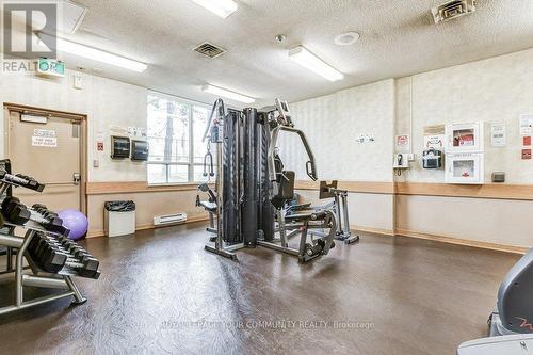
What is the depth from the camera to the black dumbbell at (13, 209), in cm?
218.8
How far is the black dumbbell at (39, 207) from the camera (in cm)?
285.2
